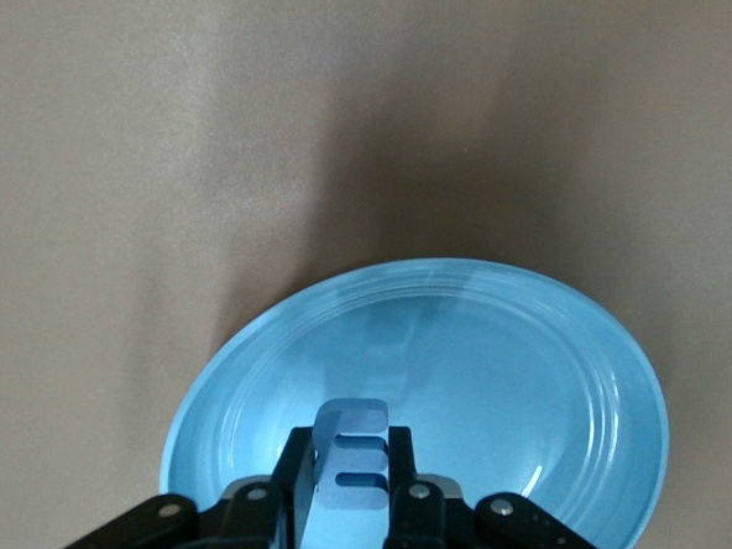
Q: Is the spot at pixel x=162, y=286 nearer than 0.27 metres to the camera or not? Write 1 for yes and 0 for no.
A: 1
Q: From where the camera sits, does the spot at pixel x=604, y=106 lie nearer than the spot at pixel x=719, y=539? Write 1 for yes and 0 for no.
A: 1
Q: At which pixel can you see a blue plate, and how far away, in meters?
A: x=513, y=367, 0.190 metres
